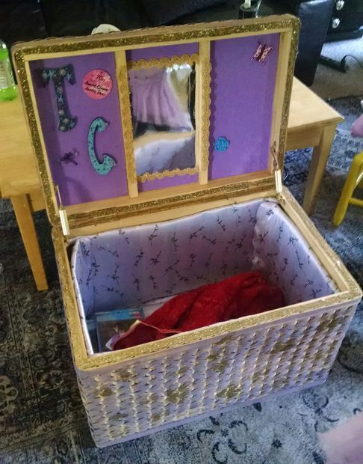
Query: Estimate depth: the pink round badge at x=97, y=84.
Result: 158.3 centimeters, roughly.
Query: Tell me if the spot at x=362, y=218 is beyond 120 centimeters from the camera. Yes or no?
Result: Yes.
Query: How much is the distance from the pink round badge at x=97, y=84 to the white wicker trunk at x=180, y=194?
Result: That's roughly 36.3 centimeters.
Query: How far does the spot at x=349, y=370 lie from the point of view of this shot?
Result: Approximately 196.9 centimeters.
